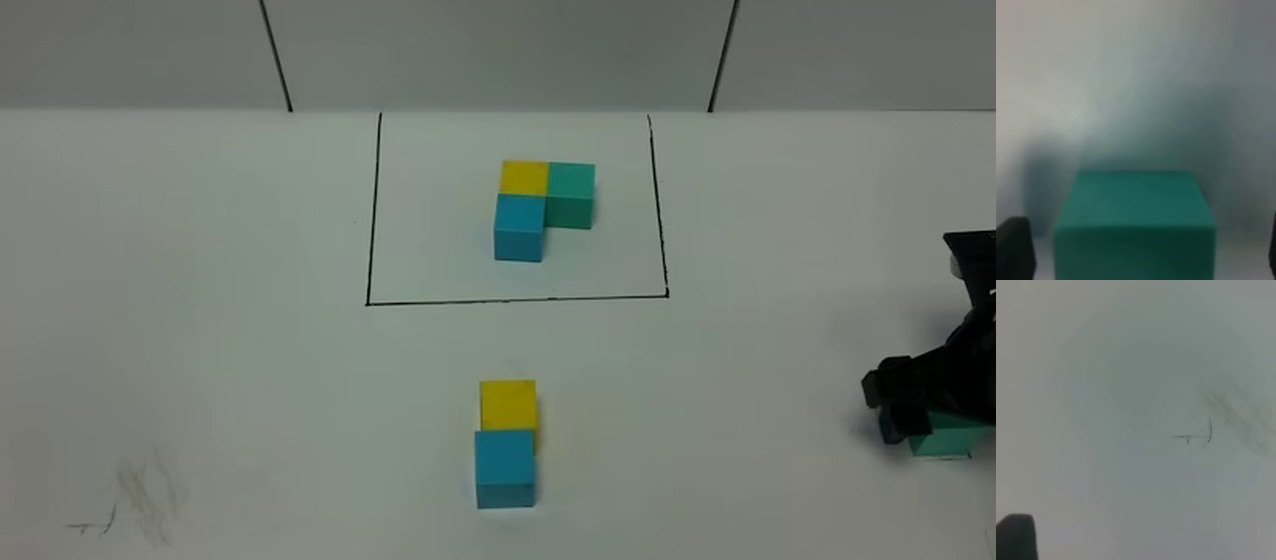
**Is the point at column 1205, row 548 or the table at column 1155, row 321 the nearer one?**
The point at column 1205, row 548 sits closer.

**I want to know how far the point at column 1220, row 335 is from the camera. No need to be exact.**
I'd estimate 45 cm.

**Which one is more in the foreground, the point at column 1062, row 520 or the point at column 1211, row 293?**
The point at column 1062, row 520, I think.

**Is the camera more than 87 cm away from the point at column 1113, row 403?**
no

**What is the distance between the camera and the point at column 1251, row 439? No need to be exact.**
Maybe 40 cm.

